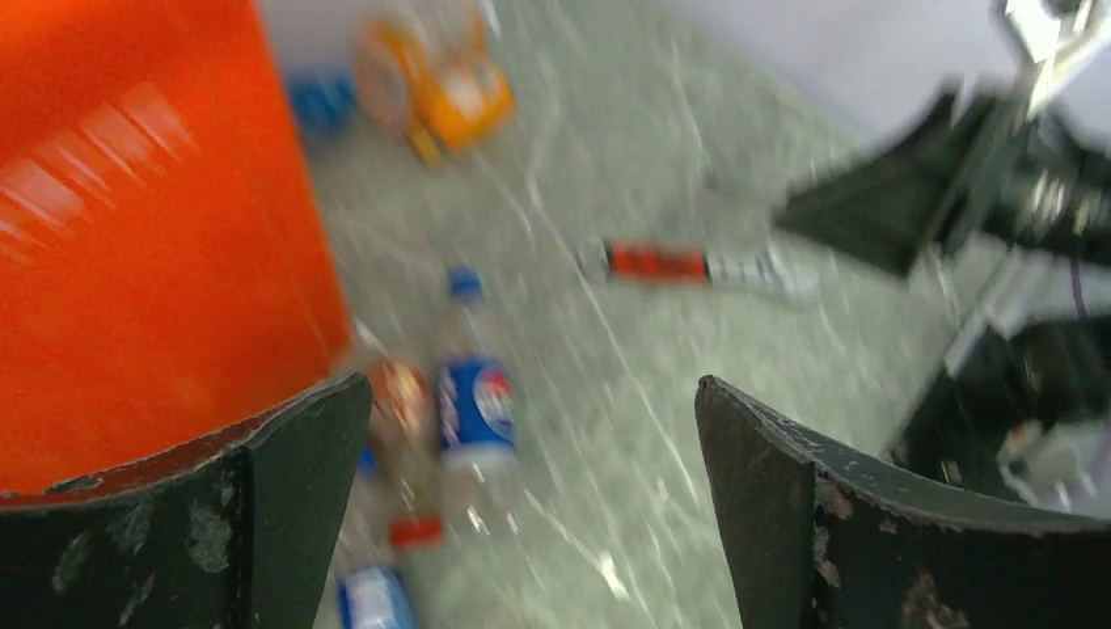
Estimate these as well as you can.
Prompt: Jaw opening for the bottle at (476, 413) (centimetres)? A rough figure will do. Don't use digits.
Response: six centimetres

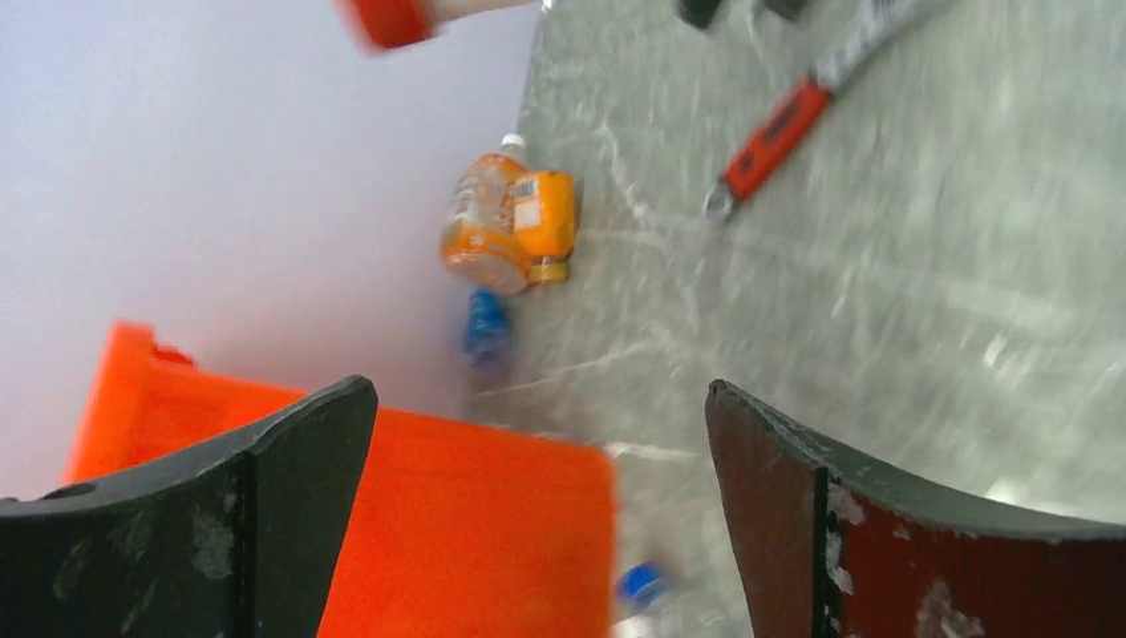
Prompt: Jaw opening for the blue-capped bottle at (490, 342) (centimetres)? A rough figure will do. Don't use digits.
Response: six centimetres

